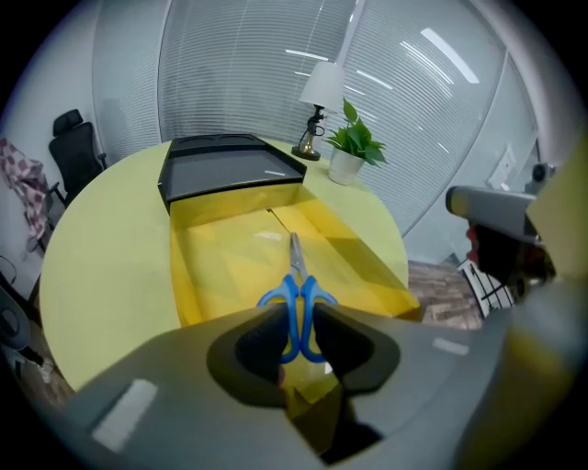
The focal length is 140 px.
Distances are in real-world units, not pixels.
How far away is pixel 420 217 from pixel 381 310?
131.6cm

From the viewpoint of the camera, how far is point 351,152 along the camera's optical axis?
0.341 metres

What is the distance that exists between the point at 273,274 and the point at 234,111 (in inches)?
35.76

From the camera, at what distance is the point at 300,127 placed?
25.57 inches

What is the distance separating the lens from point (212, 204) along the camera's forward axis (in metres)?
0.165

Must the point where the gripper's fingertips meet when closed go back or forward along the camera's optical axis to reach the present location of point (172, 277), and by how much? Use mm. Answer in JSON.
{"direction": "back", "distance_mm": 22}

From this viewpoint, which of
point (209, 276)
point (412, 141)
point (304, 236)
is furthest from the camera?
point (412, 141)

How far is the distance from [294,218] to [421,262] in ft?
6.817

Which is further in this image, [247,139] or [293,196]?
[247,139]

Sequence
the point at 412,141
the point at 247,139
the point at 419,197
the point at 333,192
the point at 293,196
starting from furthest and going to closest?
the point at 419,197 → the point at 412,141 → the point at 333,192 → the point at 247,139 → the point at 293,196

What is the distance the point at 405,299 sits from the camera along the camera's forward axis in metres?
0.137

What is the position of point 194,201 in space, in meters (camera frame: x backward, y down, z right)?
(-0.145, -0.041, -0.125)

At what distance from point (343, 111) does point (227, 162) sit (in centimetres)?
73.9

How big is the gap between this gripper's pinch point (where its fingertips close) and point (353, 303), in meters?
0.086

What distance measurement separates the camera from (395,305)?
0.489 ft

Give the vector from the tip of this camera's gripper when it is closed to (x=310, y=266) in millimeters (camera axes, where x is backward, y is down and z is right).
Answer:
(-67, -12, 11)

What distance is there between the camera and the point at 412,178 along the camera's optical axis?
0.775 metres

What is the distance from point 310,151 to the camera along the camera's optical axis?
1.731 feet

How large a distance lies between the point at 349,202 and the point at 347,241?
188mm

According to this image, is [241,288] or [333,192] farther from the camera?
[333,192]

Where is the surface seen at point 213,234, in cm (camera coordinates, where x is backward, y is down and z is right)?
(-17.2, 0.0, -11.3)

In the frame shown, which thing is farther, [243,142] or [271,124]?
[271,124]

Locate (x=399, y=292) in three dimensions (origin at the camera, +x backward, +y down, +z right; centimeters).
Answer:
(-14.4, 7.3, 13.0)

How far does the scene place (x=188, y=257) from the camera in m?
0.140

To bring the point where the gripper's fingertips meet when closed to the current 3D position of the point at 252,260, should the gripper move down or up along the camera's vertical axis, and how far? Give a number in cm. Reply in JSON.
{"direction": "up", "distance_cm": 2.2}

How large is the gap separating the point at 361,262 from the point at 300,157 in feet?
1.613

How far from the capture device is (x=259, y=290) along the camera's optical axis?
14.2 cm
